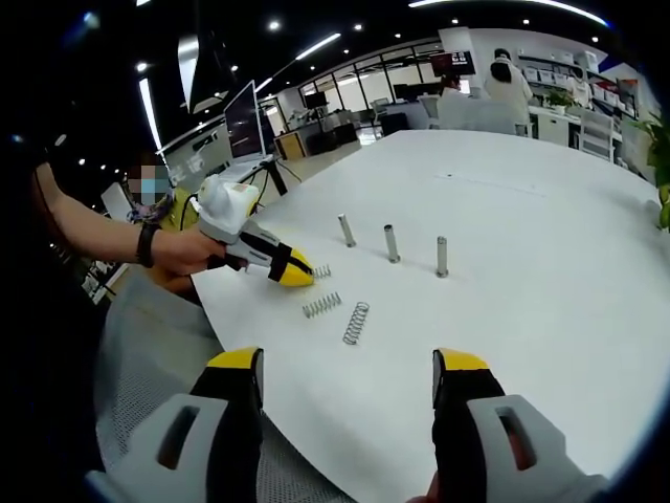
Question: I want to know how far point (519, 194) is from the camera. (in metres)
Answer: approx. 0.35 m

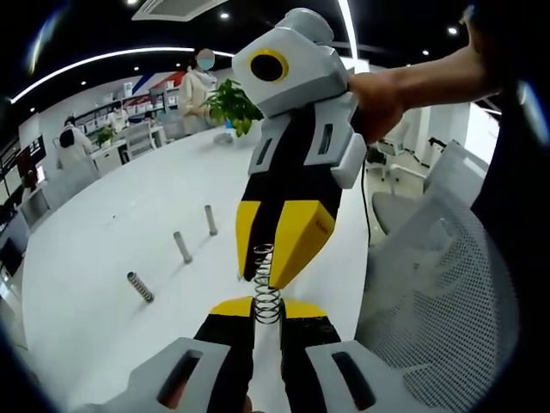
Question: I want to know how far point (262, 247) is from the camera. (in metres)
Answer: approx. 0.11 m

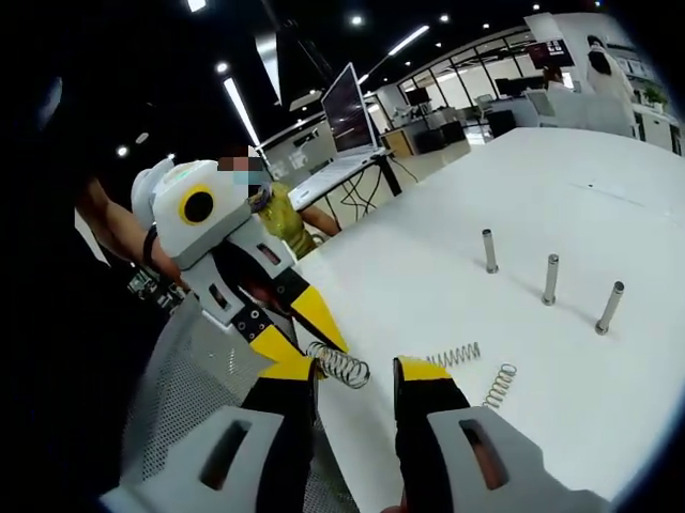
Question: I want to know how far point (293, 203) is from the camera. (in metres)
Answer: approx. 0.54 m

